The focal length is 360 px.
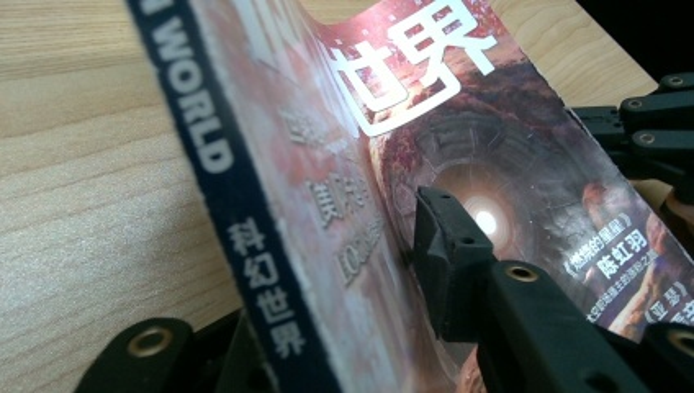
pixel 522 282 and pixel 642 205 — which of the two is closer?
pixel 522 282

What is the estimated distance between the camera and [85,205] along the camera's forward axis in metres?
0.094

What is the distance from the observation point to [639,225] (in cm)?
13.4

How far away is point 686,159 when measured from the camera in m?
0.146

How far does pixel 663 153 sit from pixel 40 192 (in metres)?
0.221

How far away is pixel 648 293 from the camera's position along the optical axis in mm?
128

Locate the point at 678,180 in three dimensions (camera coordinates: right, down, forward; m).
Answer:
(0.139, -0.006, 0.147)

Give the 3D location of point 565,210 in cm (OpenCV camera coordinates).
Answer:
(8.4, 0.5, 13.4)

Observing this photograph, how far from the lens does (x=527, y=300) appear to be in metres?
0.062

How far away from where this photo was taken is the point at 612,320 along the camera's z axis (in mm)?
124

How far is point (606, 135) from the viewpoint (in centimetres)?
16.1

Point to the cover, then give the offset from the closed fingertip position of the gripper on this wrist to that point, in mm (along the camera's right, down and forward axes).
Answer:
(493,123), offset (46, -35, 23)

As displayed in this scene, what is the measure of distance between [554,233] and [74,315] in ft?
0.494

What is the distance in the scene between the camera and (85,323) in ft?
0.270

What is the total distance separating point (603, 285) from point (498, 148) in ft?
0.205

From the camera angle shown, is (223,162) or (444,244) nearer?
(223,162)

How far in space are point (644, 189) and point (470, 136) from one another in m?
0.167
